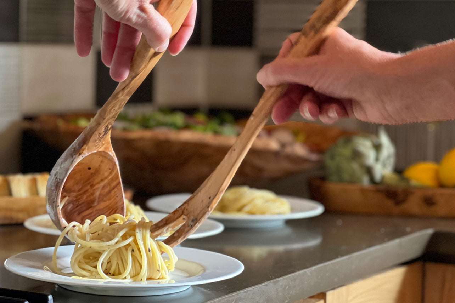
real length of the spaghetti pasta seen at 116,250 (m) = 0.122
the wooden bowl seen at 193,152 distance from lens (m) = 1.558
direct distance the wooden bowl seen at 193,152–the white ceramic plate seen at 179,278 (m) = 0.554
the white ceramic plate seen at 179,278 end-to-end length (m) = 0.234
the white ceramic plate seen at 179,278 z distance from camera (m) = 1.018
